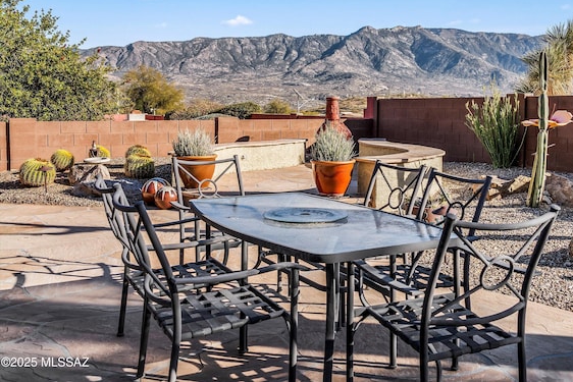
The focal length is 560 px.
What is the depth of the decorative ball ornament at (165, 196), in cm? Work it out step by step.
Opposite edges: (165, 185), (165, 209)
Actual size ≈ 29.3 cm
Apparent size = 209 - 185 = 24 px
Distance = focal length × actual size / apparent size = 560 × 29.3 / 24 = 683.7 cm
